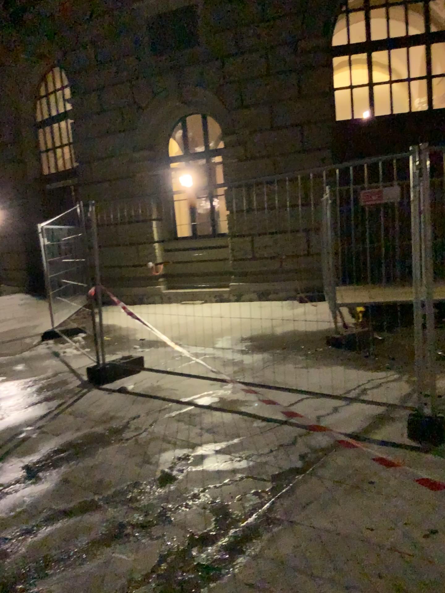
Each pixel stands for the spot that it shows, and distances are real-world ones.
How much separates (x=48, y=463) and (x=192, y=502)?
121 cm

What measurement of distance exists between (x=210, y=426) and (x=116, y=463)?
821mm

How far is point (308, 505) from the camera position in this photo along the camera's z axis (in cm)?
263

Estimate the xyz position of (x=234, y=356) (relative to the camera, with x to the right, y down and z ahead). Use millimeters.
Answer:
(113, 598, 4422)

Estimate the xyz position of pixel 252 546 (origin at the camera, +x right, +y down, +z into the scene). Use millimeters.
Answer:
(147, 1215, 2336)

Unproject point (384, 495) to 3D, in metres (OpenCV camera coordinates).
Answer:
(0.87, 1.10, 2.64)

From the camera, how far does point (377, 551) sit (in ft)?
7.31

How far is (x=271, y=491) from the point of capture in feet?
9.21

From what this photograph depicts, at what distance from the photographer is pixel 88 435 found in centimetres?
383

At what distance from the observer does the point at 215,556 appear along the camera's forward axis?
7.50 ft

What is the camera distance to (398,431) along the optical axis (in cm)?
327

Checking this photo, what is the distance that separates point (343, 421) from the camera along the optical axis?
3.62 metres

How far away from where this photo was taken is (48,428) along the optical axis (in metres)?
4.03

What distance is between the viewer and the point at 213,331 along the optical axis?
4.53 meters

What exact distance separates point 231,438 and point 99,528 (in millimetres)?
1256

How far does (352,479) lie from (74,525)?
1557 millimetres
